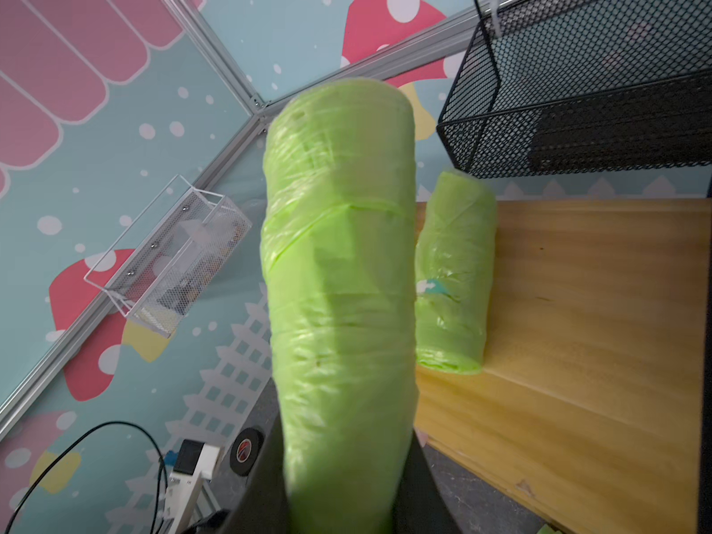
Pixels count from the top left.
Judging from the image, how far is the point at (142, 475) from the point at (309, 257)?
[a] 139.2 centimetres [b] 229.5 centimetres [c] 51.2 centimetres [d] 84.4 centimetres
Answer: d
Judging from the image, how far is the point at (583, 289) from the point at (133, 141)?
[a] 70.9 centimetres [b] 27.0 centimetres [c] 43.7 centimetres
Answer: a
Judging from the image, how far is the point at (211, 47) from the point at (226, 483)?
[a] 44.7 centimetres [b] 22.4 centimetres [c] 88.9 centimetres
Answer: c
whats closer to the camera the point at (133, 141) or the point at (226, 483)
[a] the point at (226, 483) [b] the point at (133, 141)
Answer: b
Of the point at (583, 289) and the point at (211, 47), which sits deeper in the scene?
[a] the point at (583, 289) [b] the point at (211, 47)
Answer: b
